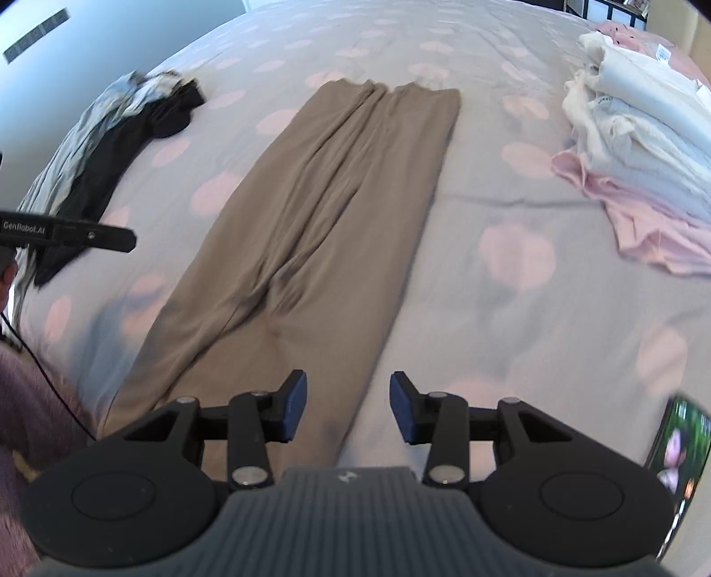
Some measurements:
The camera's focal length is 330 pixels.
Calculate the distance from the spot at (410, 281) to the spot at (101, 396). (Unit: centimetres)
31.9 cm
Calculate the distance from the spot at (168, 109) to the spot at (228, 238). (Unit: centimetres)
36.1 cm
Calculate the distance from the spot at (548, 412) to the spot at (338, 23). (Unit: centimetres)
101.7 cm
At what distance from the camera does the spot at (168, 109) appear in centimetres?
46.1 cm
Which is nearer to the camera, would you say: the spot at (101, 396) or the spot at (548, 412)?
The spot at (548, 412)
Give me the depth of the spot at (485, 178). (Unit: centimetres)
32.3 cm
